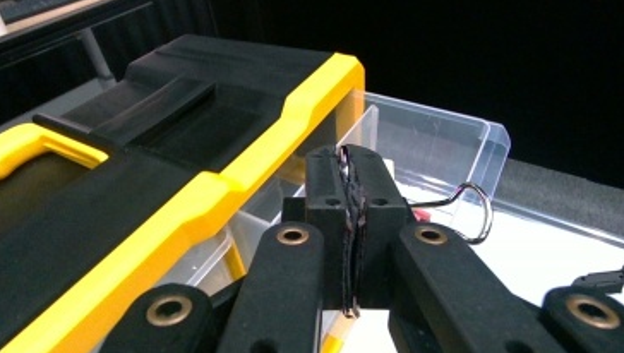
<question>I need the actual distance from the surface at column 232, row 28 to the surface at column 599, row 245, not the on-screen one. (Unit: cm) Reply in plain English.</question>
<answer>I'd say 128.2 cm.</answer>
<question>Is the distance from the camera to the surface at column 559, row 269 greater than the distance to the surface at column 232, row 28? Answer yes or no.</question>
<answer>No</answer>
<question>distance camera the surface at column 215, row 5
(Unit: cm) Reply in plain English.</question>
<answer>Its depth is about 131.2 cm.</answer>
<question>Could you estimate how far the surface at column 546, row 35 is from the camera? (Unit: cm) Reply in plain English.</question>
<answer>It's 102.4 cm away.</answer>
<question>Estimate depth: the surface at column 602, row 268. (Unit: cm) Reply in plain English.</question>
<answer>About 45.8 cm from the camera.</answer>
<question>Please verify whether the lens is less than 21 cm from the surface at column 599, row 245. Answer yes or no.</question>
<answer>No</answer>
